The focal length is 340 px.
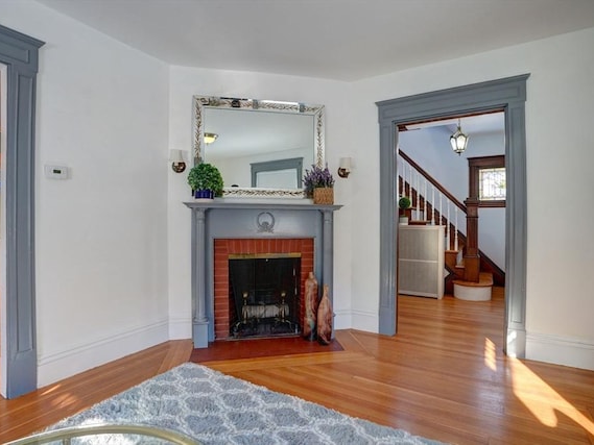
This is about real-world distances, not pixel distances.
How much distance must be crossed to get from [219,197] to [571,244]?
2.89 m

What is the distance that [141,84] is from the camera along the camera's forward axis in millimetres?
2920

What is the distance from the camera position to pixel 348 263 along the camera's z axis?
3420 mm

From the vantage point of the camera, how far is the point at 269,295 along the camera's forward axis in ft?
10.9

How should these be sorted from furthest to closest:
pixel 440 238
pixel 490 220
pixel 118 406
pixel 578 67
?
pixel 490 220 > pixel 440 238 > pixel 578 67 > pixel 118 406

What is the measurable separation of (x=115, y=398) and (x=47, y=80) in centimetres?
210

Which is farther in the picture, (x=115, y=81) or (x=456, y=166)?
(x=456, y=166)

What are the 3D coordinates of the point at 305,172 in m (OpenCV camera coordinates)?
(0.08, -0.48, 3.28)

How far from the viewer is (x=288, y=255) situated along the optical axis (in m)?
3.24

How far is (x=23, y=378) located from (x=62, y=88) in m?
1.92

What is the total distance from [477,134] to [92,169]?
6.00 metres

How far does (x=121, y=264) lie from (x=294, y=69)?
227 cm

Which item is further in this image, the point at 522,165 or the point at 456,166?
the point at 456,166

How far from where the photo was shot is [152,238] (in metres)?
3.01

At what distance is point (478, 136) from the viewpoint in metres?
6.05

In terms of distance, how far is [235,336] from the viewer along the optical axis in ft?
10.4

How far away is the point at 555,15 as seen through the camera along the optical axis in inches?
88.9

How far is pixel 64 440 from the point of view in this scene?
46.2 inches

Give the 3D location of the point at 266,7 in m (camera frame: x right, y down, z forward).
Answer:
(-0.20, -1.42, 2.25)

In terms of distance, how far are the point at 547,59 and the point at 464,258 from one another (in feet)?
9.78

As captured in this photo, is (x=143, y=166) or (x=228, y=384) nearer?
(x=228, y=384)

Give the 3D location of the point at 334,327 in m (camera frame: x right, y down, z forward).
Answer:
(0.37, 1.04, 3.34)

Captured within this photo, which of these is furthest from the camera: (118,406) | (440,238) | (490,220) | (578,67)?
(490,220)
